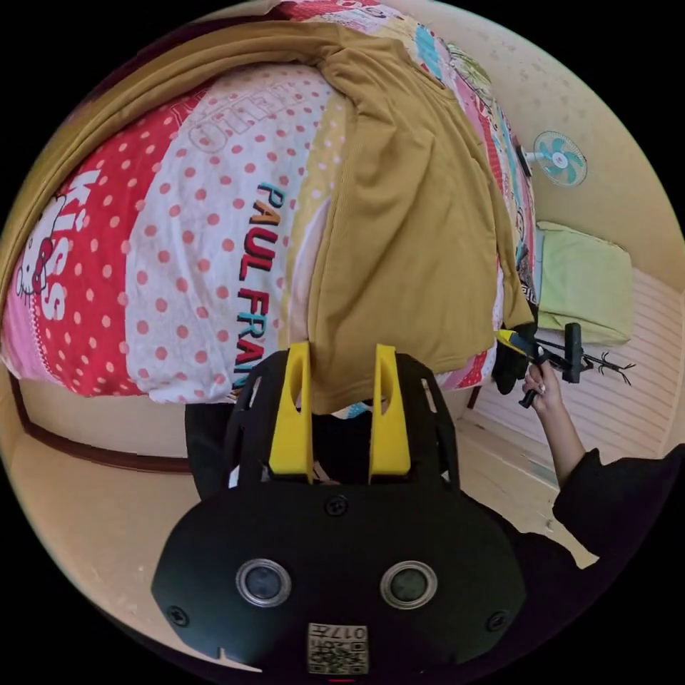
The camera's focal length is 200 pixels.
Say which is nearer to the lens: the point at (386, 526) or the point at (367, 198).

point at (386, 526)

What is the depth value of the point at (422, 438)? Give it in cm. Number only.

7.1

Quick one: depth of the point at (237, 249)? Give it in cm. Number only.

12.5

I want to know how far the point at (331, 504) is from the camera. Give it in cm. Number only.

4.8

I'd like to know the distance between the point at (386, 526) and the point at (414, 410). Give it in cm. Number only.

4.9

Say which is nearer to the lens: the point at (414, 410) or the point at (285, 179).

point at (414, 410)

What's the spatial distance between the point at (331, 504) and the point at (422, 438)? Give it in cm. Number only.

4.2

